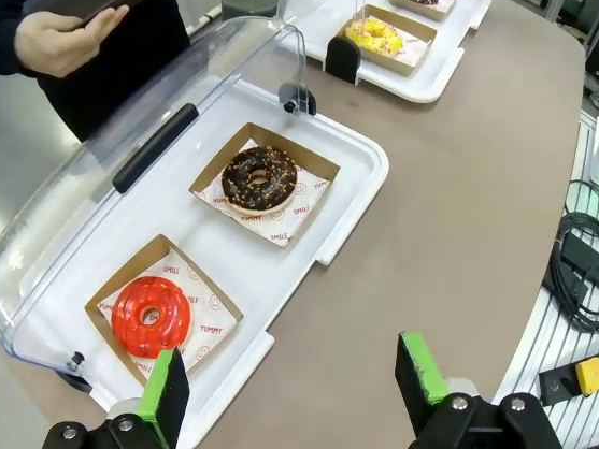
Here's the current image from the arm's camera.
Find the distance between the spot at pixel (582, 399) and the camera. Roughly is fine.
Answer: 496mm
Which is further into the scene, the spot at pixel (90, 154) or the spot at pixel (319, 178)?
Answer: the spot at pixel (319, 178)
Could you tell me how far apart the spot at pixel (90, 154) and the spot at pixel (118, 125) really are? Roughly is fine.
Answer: 38mm
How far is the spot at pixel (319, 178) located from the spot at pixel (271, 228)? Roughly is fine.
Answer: 93mm
